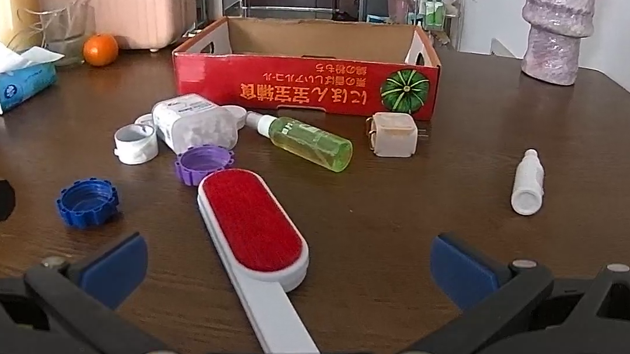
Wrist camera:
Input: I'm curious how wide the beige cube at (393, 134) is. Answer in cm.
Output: ~5.0 cm
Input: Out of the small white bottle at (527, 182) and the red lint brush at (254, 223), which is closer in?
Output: The red lint brush
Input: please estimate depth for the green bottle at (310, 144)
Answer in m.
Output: ~0.418 m
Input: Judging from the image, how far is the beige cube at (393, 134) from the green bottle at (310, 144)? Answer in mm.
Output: ~85 mm
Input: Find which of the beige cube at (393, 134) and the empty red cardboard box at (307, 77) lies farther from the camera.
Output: The empty red cardboard box
